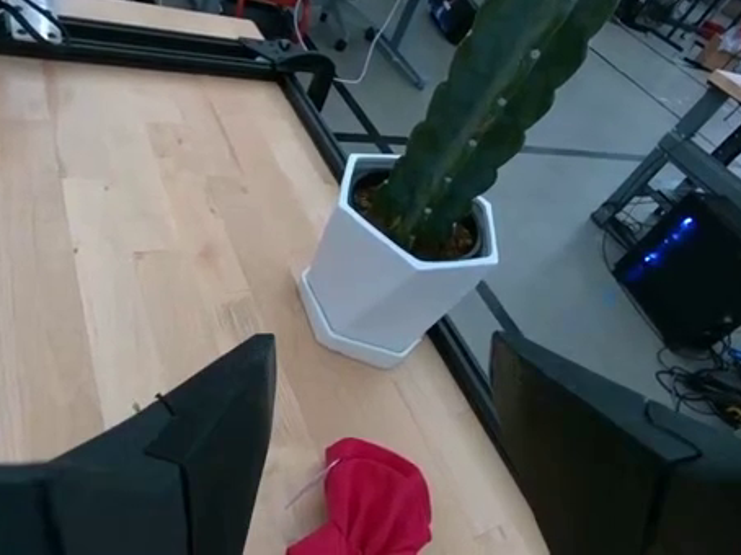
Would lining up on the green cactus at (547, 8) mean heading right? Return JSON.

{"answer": true}

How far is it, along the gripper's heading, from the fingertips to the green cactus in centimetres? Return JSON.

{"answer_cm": 22.8}

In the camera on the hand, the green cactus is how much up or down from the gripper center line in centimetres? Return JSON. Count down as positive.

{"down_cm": -8.6}

